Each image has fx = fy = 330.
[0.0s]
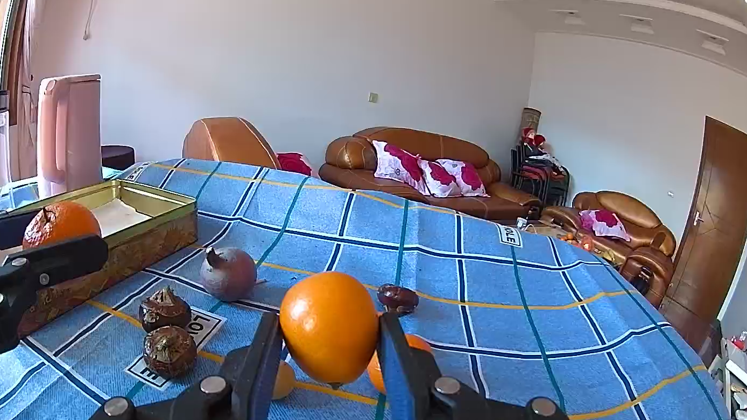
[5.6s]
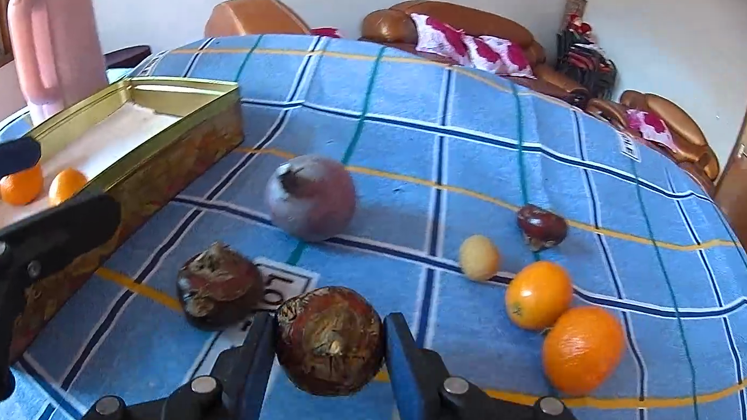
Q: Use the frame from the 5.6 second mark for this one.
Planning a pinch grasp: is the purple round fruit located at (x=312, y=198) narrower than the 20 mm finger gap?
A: No.
